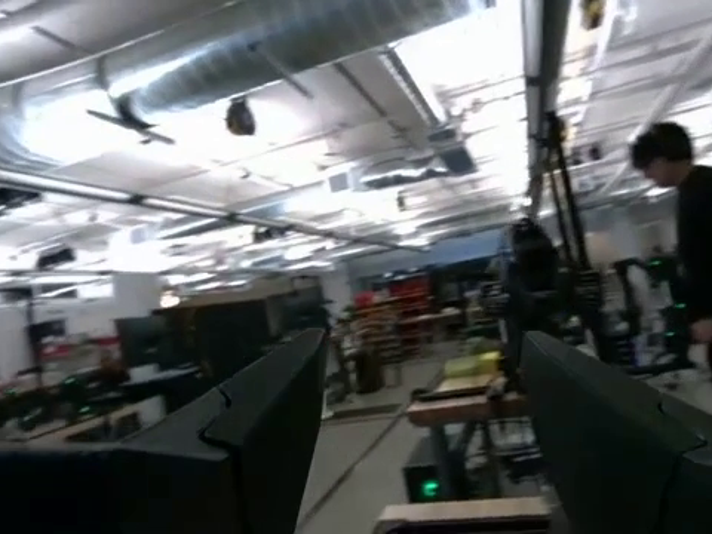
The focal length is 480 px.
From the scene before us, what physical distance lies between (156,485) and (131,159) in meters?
5.465

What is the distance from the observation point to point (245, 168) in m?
5.618

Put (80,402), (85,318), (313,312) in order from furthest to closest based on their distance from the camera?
(313,312) > (85,318) > (80,402)

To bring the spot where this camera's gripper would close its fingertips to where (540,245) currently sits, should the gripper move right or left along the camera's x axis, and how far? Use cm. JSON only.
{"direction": "right", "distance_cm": 28.1}

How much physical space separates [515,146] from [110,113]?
13.591 ft

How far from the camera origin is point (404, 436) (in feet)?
15.442

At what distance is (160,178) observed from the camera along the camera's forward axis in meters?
5.554

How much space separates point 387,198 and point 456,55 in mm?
2784

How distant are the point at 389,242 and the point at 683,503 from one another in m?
6.505

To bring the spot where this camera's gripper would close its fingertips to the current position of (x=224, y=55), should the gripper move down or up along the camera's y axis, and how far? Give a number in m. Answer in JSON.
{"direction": "up", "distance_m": 1.263}

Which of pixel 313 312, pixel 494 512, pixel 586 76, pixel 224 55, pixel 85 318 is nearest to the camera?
pixel 494 512

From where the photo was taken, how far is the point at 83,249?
20.557 ft

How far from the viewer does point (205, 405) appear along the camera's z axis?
0.234ft

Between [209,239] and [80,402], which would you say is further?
[209,239]

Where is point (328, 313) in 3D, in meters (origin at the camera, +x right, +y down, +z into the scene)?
(-0.364, 0.640, 6.627)

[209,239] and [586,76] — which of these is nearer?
[586,76]

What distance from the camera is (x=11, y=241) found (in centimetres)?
607.6

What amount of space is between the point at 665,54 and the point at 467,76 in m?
1.932

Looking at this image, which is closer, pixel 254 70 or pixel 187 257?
pixel 254 70

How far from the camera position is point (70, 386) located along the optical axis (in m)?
3.991

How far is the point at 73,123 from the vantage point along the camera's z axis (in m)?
3.449

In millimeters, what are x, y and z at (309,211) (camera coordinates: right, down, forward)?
(-592, -718, 6282)

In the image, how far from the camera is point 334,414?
6.138 meters

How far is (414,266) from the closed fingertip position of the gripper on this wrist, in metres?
6.399

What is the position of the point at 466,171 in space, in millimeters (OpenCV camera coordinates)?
(1337, -1153, 5727)

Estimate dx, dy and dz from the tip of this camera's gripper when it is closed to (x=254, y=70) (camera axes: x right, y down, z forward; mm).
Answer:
(-633, -1219, 2873)

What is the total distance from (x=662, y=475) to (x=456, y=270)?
6.438 m
